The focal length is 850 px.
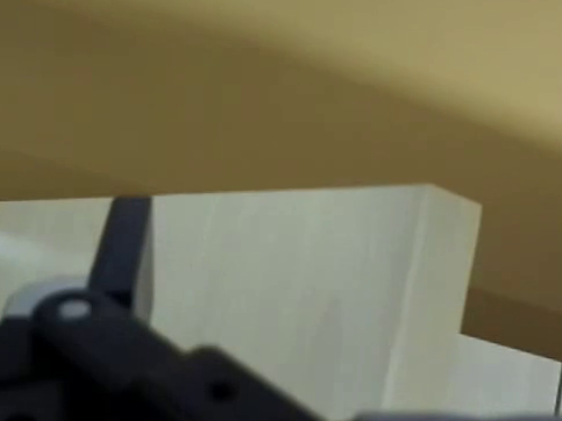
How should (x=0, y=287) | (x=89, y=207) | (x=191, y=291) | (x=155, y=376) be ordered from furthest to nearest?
(x=0, y=287) → (x=89, y=207) → (x=191, y=291) → (x=155, y=376)

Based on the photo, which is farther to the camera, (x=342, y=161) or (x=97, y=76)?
(x=342, y=161)

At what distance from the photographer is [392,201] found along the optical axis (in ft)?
0.755

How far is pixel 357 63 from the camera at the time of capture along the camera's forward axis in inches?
38.90

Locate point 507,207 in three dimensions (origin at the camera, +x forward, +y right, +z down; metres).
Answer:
(1.046, 0.270, -0.005)

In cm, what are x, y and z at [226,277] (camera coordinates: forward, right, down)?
(27.9, -1.8, 2.1)

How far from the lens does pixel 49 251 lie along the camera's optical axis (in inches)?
16.53

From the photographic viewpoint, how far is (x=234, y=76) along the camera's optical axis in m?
0.930

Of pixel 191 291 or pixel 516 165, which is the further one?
pixel 516 165

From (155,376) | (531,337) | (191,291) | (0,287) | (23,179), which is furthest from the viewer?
(531,337)

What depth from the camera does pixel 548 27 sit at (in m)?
1.093

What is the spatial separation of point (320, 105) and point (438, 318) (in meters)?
0.759

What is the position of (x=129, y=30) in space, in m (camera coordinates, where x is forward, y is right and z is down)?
(0.890, -0.162, -0.192)

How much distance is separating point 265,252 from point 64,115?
0.638 meters

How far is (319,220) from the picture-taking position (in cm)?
25.2

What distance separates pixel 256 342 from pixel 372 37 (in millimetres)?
788

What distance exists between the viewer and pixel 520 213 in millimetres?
1052

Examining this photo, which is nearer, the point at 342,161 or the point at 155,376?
the point at 155,376

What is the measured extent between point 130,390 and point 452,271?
0.143 metres

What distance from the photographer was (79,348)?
10.7cm

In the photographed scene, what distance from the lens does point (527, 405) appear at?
0.656 metres

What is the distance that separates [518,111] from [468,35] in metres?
0.112

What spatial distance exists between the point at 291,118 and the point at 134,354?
855mm
